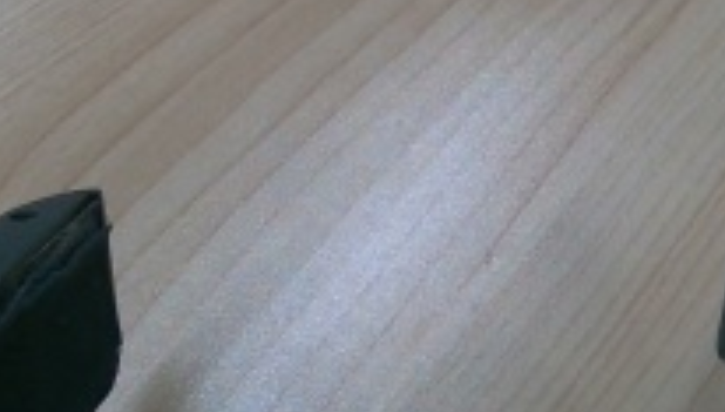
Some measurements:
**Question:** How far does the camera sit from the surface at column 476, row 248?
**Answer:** 132 mm

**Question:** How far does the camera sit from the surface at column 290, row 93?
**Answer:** 147 mm

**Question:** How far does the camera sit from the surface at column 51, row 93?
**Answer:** 145 mm

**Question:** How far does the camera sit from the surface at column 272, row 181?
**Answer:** 137 mm

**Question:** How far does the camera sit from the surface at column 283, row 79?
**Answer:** 149 mm

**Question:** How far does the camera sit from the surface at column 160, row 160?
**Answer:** 139 mm

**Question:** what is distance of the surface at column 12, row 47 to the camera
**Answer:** 150 mm

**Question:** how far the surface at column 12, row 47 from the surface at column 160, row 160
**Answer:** 41 mm

